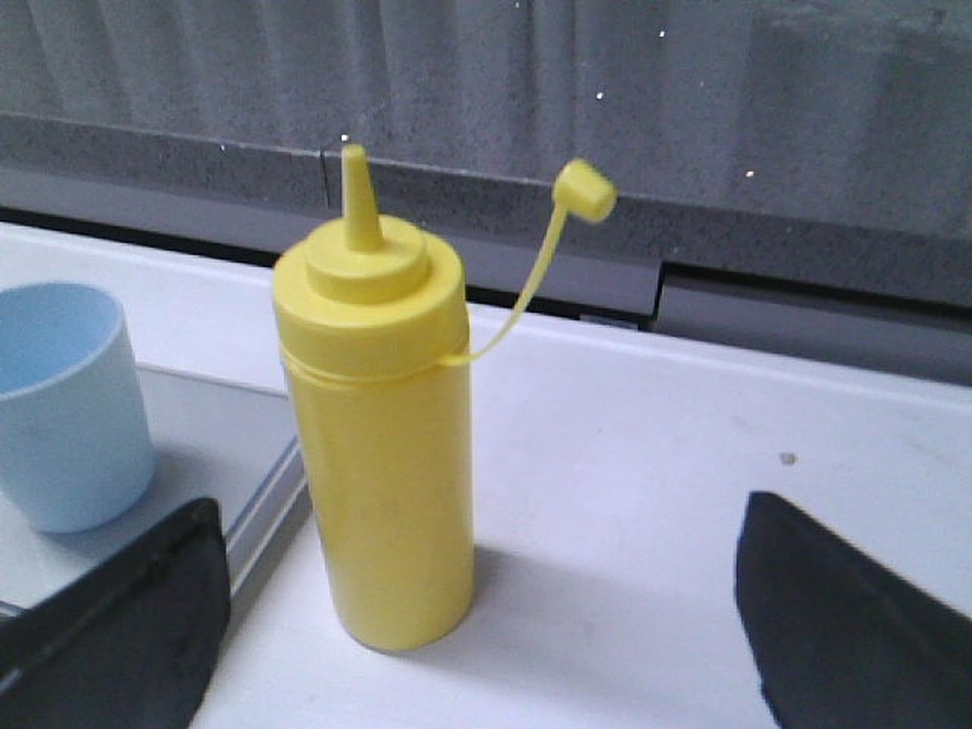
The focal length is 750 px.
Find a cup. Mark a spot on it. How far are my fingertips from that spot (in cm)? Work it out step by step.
Where the fingertips would meet: at (500, 552), depth ~ 11.7 cm
Cup: at (76, 447), depth ~ 28.6 cm
Forward = object depth - fingertip depth = 28.6 - 11.7 = 16.9 cm
Right of the fingertips ~ -15.6 cm
Down from the fingertips ~ 0.6 cm
Straight-line distance = sqrt(forward**2 + right**2 + down**2) = sqrt(16.9**2 + (-15.6)**2 + 0.6**2) = 23.0 cm
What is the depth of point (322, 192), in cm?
50.3
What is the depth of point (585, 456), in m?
0.401
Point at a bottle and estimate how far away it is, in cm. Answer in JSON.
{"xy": [369, 292], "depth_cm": 21.8}
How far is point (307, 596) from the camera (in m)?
0.332
